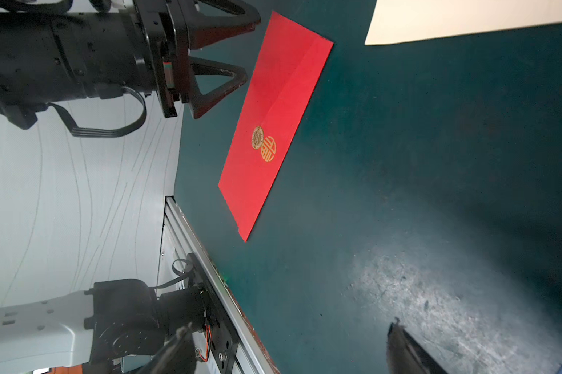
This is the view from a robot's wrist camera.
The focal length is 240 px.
<question>To get the tool pointing straight at the red envelope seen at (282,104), which way do I go and by how much, in mm? Use signs: + is right and up.</question>
<answer>(-6, 62)</answer>
<question>i need the depth for the red envelope
Measure in mm.</question>
<answer>250</answer>
